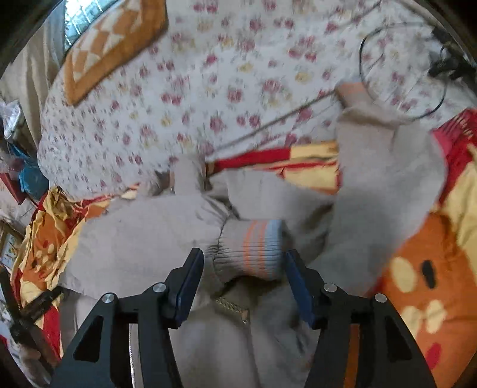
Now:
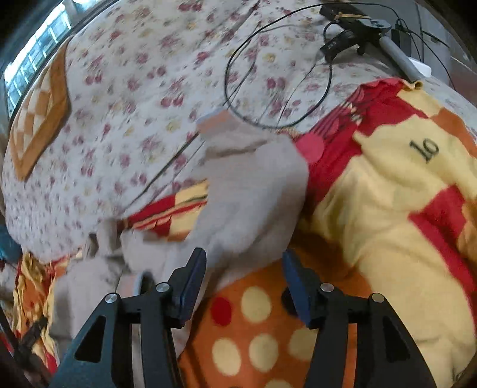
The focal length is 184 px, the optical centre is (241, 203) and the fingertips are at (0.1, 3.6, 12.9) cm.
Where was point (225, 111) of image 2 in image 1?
[360, 83]
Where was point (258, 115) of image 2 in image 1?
[383, 98]
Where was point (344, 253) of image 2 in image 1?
[458, 237]
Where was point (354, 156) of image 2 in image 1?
[470, 161]
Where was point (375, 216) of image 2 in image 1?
out of view
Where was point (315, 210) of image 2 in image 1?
[448, 195]
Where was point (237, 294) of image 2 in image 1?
[387, 262]
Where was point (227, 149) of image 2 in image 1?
[369, 117]
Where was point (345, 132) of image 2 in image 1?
[463, 140]
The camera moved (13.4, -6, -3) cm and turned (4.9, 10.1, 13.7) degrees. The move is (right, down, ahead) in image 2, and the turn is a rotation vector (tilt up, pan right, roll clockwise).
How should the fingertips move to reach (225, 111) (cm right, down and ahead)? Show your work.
Match in image 1: (360, 83)
Lens distortion: too large to triangulate
Depth by eye ≈ 28.9 cm
Right of the camera ≈ -2.8 cm
Down from the camera ≈ -16.1 cm
Offset = (right, down, depth) − fingertips = (-2.8, -16.1, 28.9) − (0.1, 3.6, 12.9) = (-2.9, -19.7, 16.0) cm
Between the fingers? no
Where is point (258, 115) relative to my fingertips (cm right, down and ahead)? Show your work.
Match in image 1: (383, 98)
Lens distortion: too large to triangulate
Depth by eye ≈ 29.9 cm
Right of the camera ≈ 2.9 cm
Down from the camera ≈ -15.7 cm
Offset = (right, down, depth) − fingertips = (2.9, -15.7, 29.9) − (0.1, 3.6, 12.9) = (2.8, -19.3, 17.0) cm
Between the fingers? no
